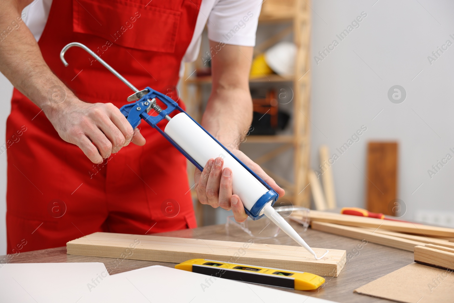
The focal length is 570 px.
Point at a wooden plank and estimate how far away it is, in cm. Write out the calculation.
Pixel: (207, 250)
Edges: (66, 244), (345, 259)
Size in pixels = √((345 - 66)² + (259 - 244)²) = 279 px
Physical size ≈ 46.0 cm
Distance from the camera = focal length · physical size / size in pixels = 570 · 46.0 / 279 = 94.0 cm
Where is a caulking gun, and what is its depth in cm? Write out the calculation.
Pixel: (199, 149)
Edges: (72, 42), (327, 253)
Size in pixels = √((327 - 72)² + (253 - 42)²) = 331 px
Physical size ≈ 54.3 cm
Distance from the camera = focal length · physical size / size in pixels = 570 · 54.3 / 331 = 93.5 cm
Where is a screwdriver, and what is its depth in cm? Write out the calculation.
Pixel: (365, 213)
Edges: (341, 209), (407, 221)
Size in pixels = √((407 - 341)² + (221 - 209)²) = 67 px
Physical size ≈ 14.3 cm
Distance from the camera = focal length · physical size / size in pixels = 570 · 14.3 / 67 = 121.7 cm
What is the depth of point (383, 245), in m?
1.037
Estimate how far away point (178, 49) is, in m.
1.211
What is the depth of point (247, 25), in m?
1.262
